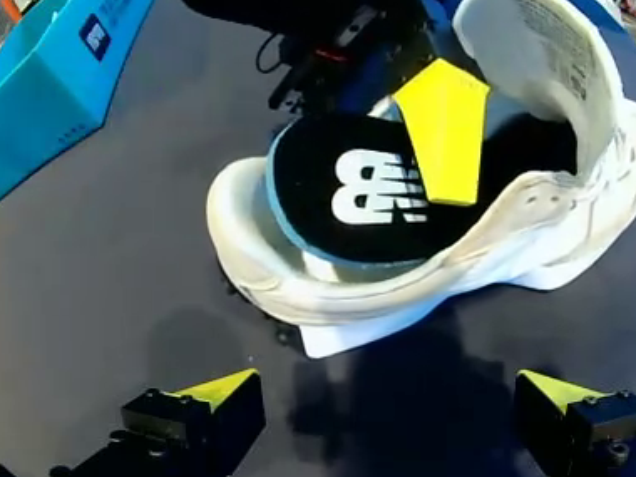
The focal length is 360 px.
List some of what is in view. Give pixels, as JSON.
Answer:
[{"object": "insole", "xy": [343, 193]}]

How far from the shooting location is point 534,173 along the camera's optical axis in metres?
0.099

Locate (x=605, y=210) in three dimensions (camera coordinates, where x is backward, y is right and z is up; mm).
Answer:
(-142, 150, 16)

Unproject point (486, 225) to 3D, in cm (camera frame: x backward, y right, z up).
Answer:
(-11.1, 5.7, 0.5)

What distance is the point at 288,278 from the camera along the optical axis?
0.128 meters

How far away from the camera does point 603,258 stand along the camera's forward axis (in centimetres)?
18.2

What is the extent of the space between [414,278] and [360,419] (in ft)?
0.367

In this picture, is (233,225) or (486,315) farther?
(486,315)

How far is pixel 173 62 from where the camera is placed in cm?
36.4

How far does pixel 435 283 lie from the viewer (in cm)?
12.7

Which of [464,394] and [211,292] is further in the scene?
[211,292]

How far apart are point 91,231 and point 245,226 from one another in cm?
26.5

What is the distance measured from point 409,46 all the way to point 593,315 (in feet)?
0.647

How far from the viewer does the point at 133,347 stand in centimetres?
24.1

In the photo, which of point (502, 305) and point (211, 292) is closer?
point (502, 305)

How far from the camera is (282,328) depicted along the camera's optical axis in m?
0.219

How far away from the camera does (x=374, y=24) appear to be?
12.0 cm

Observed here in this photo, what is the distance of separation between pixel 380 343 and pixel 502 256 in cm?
10.1
